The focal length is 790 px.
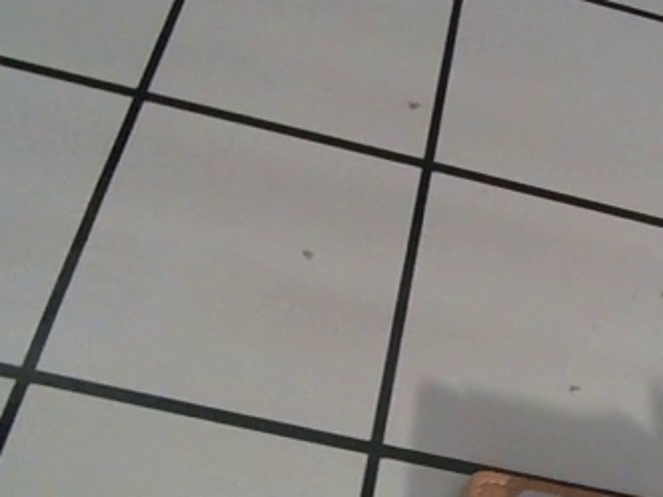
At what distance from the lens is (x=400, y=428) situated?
230 mm

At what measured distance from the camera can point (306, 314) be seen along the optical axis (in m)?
0.244

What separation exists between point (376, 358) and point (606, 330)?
77 millimetres

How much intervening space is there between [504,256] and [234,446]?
0.346 feet

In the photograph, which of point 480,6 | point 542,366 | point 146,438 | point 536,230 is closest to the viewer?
point 146,438

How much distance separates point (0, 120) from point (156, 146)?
49 millimetres

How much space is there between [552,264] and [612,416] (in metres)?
0.054

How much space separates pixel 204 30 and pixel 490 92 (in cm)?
10.5

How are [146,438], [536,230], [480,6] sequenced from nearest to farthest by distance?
[146,438] < [536,230] < [480,6]

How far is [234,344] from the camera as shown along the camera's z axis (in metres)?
0.237

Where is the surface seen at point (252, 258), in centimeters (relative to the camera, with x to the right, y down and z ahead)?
(-2.4, 0.3, 25.0)

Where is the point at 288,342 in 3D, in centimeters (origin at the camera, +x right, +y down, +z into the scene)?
(-1.2, 2.8, 23.9)

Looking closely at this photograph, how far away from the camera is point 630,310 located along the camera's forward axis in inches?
10.02

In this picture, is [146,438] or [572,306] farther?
[572,306]

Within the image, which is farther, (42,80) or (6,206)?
(42,80)

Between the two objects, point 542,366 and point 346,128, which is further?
point 346,128

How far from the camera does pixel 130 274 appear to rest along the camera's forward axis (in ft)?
0.802

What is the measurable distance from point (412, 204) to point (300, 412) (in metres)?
0.080

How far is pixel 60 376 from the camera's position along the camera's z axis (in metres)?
0.229

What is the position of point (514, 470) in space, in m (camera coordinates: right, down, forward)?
(0.054, 0.065, 0.227)

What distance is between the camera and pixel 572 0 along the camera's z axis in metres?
0.315

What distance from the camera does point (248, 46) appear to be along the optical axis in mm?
288

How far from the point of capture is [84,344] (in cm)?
23.3
